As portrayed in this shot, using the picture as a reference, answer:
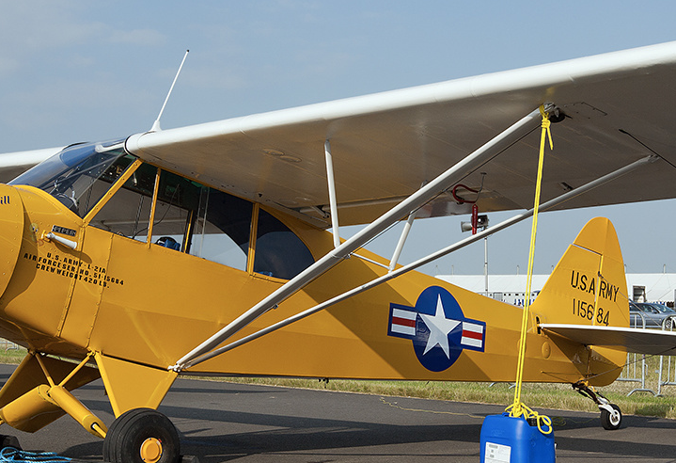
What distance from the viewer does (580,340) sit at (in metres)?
10.2

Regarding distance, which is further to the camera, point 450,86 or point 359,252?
point 359,252

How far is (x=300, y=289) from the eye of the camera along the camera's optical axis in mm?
7597

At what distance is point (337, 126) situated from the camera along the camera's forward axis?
272 inches

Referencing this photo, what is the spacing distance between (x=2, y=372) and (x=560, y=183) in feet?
51.5

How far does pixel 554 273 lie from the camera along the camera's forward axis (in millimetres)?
10442

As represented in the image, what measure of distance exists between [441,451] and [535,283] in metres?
53.4

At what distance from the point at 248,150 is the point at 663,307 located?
40884 millimetres

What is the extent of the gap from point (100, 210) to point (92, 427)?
171cm

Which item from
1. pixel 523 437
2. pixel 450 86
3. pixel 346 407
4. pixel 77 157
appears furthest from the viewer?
pixel 346 407

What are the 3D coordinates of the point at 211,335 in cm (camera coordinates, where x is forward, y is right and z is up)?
(741, -105, -88)

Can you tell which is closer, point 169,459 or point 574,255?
point 169,459

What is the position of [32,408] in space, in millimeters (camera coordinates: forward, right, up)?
(7186, -2420, -1424)

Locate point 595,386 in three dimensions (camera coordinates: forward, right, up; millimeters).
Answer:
(10891, 3318, -1991)

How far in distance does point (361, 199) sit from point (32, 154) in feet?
13.0

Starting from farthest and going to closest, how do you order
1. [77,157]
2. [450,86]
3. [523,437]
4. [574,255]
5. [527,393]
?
[527,393] → [574,255] → [77,157] → [450,86] → [523,437]

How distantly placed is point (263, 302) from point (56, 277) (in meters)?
1.56

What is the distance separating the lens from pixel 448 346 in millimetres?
9103

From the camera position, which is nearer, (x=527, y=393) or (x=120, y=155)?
(x=120, y=155)

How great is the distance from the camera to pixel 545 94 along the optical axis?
5768mm

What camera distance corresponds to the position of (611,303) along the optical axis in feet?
36.7

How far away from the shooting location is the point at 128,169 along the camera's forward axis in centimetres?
729

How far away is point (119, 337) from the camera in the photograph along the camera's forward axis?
6888 millimetres
